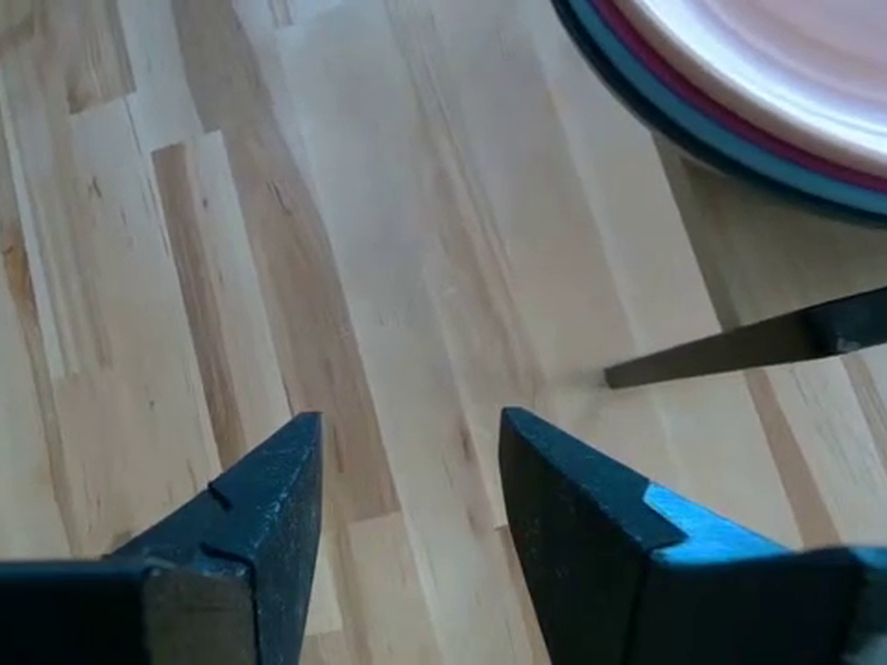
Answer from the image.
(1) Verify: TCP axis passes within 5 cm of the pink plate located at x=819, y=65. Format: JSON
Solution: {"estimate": false}
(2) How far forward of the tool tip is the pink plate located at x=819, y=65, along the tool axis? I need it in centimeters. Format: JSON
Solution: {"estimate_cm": 4.7}
